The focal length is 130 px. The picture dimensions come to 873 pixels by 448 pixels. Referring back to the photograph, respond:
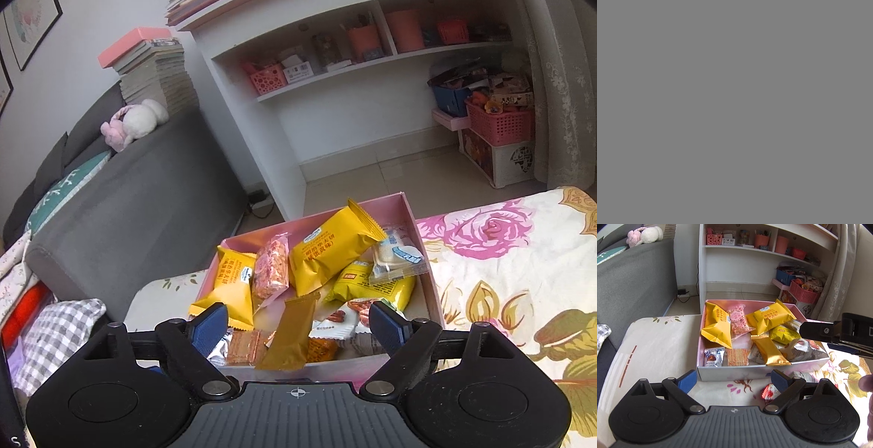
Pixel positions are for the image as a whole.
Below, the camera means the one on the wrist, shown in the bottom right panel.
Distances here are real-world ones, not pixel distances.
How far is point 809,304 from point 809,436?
1.035 metres

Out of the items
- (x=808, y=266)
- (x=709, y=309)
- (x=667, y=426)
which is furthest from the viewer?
(x=808, y=266)

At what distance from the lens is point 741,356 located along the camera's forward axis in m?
0.222

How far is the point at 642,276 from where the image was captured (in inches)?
15.67

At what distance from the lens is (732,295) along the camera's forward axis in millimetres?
1079

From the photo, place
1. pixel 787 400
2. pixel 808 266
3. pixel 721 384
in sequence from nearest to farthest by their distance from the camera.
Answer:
pixel 787 400
pixel 721 384
pixel 808 266

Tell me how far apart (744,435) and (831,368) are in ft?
1.018

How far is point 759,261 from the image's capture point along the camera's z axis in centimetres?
93.7

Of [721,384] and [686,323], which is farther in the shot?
[686,323]

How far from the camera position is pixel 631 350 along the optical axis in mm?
226

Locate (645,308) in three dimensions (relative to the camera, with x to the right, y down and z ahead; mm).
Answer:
(-412, -154, 479)

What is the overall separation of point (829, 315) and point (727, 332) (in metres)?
0.821

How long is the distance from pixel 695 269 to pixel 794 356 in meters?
1.002

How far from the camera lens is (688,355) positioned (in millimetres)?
240

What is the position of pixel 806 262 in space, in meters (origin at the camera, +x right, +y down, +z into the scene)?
(0.582, -0.637, 0.767)

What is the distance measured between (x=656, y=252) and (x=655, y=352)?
0.590 m

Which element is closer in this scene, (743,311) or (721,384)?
(721,384)

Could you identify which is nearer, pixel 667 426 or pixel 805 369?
pixel 667 426

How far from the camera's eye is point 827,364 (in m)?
0.253

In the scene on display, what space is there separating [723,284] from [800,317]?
923 millimetres

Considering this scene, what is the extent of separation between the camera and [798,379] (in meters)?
0.091

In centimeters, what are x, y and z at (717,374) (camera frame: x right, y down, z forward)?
(-2.6, 5.1, 19.3)

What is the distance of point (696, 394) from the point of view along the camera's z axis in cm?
19.0
